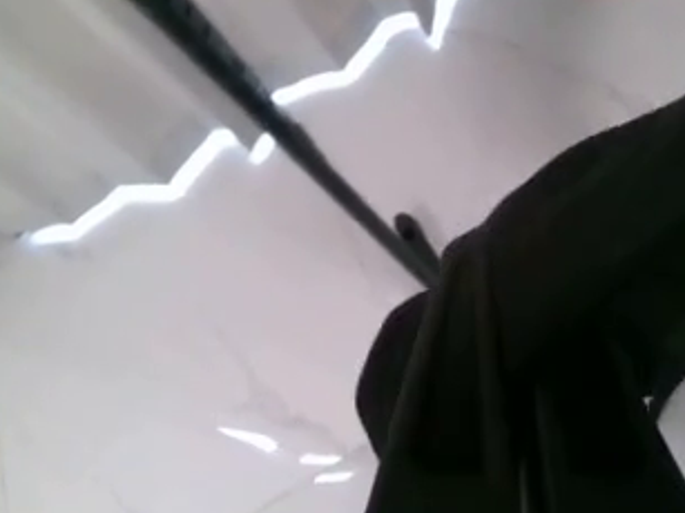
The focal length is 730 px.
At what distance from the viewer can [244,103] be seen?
0.68 m

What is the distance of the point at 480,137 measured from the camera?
123.5 cm

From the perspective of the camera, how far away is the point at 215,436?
121.3cm

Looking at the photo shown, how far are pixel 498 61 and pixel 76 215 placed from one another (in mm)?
871

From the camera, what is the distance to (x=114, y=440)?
1.28 m

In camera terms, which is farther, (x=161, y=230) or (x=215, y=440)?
(x=161, y=230)

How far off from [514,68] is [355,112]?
298mm

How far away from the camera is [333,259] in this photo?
4.105 feet

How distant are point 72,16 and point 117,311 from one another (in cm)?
51.2

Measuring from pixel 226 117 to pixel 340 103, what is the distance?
0.719ft

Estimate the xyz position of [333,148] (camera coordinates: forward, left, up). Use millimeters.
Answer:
(1340, 10, 196)

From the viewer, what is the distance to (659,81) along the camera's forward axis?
3.763ft

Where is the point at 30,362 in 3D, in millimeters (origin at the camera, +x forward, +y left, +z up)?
(1416, 569, -197)

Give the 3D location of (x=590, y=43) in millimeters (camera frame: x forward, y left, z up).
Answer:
(1218, -431, 370)

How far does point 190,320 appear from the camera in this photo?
4.319 ft

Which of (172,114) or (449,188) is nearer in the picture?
(449,188)

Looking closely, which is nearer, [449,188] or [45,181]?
[449,188]

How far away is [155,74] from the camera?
4.347 feet

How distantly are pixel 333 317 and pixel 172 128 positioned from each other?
0.51m

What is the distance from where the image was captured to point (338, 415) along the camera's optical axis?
1.14 m

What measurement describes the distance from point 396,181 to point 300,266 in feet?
0.73
